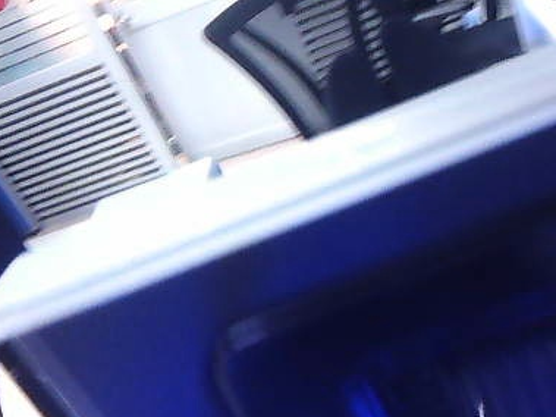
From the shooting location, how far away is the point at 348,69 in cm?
101.3

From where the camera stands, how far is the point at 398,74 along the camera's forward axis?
1041 millimetres

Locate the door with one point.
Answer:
(462, 342)

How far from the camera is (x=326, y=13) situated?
101.2 centimetres

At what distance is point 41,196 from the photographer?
2.558 m
